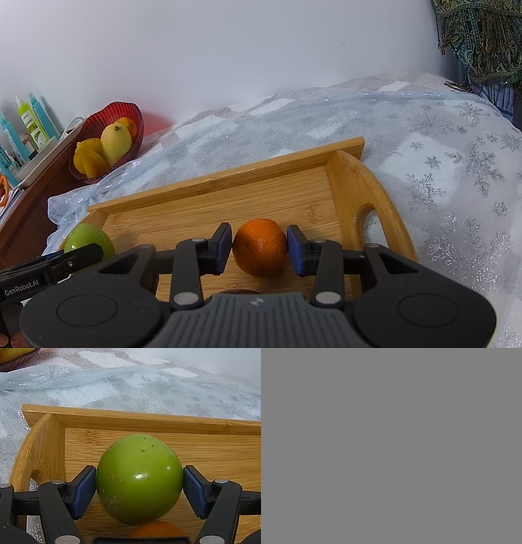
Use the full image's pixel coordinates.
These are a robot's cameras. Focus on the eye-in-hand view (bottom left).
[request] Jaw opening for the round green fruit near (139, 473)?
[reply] 2.0 inches.
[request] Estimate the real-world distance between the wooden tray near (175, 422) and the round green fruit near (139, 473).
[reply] 5.5 inches.
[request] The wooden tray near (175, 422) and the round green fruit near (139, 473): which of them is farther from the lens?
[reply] The wooden tray.
